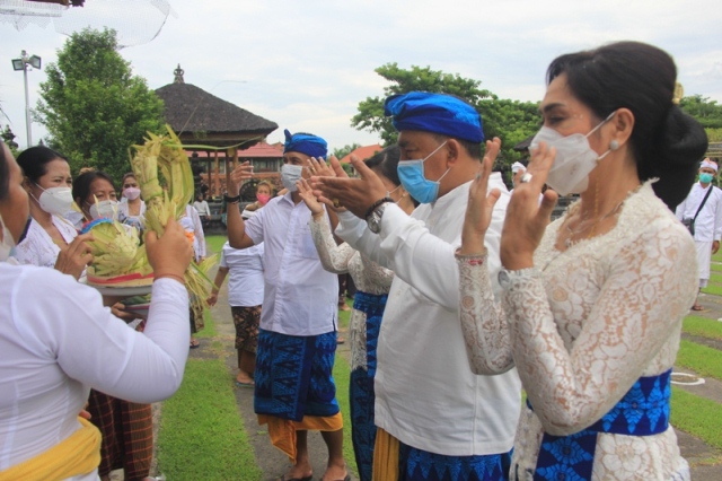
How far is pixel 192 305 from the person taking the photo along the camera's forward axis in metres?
2.53

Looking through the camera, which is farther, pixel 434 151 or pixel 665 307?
pixel 434 151

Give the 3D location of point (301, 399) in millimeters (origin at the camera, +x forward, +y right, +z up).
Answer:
(3877, -375, -1003)

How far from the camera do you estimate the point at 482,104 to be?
1077 inches

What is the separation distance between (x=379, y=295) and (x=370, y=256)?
31.6 inches

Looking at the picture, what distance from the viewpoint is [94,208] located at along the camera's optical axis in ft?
12.9

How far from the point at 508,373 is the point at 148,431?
237 cm

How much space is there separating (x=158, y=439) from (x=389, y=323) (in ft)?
9.84

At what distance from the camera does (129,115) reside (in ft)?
56.0

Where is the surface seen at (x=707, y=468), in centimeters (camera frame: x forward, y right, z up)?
(393, 222, -146)

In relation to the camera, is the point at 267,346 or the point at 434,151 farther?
the point at 267,346

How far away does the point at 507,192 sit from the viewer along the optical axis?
2.32 m

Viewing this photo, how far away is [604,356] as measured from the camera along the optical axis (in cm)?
140

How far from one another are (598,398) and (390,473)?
1214mm

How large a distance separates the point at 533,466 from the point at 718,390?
4.72 m

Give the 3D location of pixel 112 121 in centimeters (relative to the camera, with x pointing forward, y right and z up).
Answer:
(1712, -695, 333)

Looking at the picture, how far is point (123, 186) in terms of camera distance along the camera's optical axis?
5.70 metres

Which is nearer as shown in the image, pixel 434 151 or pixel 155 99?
pixel 434 151

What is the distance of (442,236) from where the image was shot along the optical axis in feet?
7.64

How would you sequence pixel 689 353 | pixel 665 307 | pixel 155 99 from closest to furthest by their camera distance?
pixel 665 307 → pixel 689 353 → pixel 155 99

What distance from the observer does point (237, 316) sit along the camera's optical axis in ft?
20.4

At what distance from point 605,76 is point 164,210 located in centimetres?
136

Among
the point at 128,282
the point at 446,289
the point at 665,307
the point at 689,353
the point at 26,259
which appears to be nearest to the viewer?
the point at 665,307
